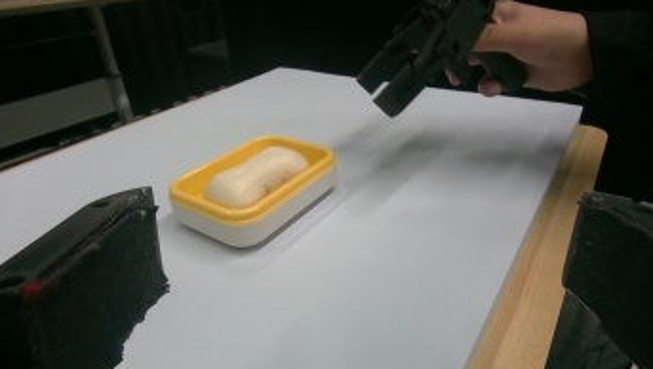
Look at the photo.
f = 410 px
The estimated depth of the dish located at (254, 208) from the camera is 29.5 cm.
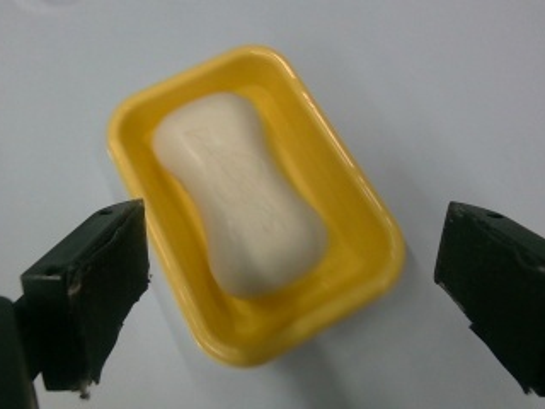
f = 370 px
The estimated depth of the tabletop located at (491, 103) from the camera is 21.5 cm.
